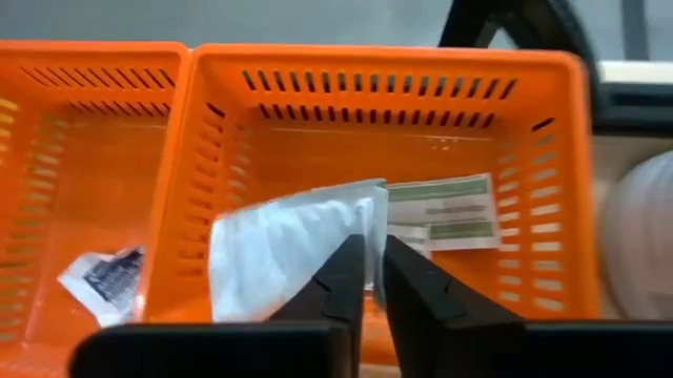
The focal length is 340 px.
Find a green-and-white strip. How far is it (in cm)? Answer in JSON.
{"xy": [442, 214], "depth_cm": 16.1}
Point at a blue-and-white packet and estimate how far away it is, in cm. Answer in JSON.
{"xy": [106, 277], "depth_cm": 17.5}
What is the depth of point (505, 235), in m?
0.156
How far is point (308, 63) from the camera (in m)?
0.137
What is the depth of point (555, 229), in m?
0.126
